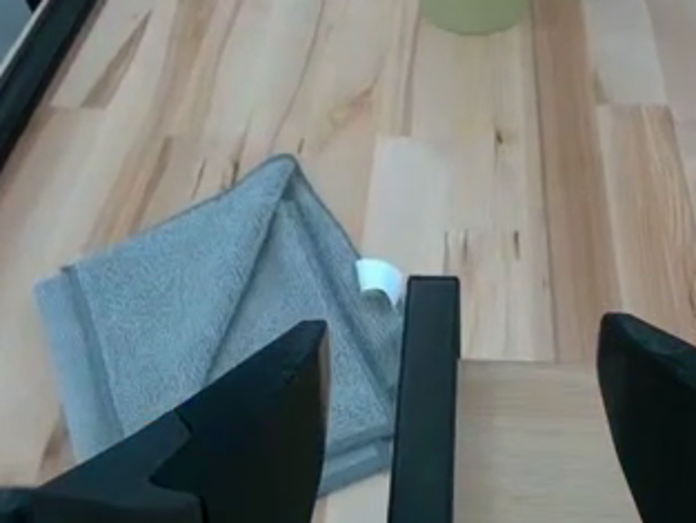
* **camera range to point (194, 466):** 6.5 centimeters
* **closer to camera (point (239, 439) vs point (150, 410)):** point (239, 439)
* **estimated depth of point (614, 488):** 15.5 centimeters
